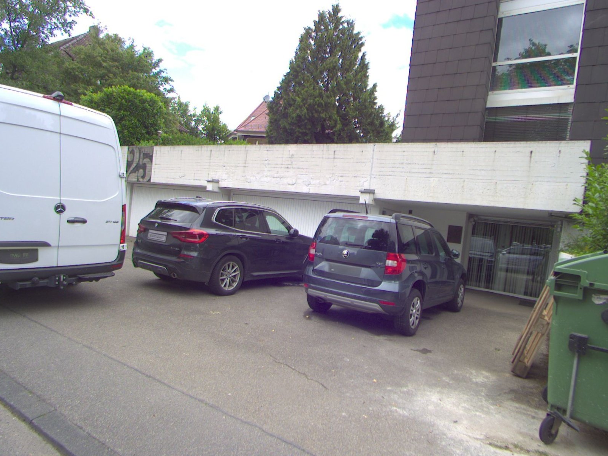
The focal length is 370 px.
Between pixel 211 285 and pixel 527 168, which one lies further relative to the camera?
pixel 527 168

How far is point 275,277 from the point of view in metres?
7.82

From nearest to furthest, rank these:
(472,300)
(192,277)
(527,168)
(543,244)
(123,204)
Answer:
(123,204) → (192,277) → (527,168) → (472,300) → (543,244)

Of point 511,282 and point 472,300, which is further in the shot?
point 511,282

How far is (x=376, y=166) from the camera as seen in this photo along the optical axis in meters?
9.28

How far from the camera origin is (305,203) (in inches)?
436

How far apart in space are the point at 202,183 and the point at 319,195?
14.6 feet

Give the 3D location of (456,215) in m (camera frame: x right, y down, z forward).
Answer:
(4.27, -0.33, 10.34)

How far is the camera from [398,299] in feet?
16.3

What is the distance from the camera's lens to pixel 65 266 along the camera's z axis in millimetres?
4920

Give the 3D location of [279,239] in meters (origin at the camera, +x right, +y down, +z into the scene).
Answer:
(-0.50, 0.23, 7.79)

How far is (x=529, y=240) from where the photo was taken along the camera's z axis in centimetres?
990

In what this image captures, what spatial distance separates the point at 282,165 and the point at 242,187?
1.59m

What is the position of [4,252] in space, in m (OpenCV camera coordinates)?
(-3.41, 0.27, 4.37)

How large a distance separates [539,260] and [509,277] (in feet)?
2.87

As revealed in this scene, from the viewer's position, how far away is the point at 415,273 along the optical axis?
16.8ft

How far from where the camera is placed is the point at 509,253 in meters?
10.2

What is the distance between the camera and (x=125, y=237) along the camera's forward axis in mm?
5702

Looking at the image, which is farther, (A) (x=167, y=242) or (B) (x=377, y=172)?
(B) (x=377, y=172)

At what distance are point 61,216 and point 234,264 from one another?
2774 millimetres

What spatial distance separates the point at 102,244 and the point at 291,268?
3.88 m

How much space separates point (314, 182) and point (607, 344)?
8211 mm

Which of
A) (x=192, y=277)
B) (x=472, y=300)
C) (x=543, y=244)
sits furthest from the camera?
(x=543, y=244)
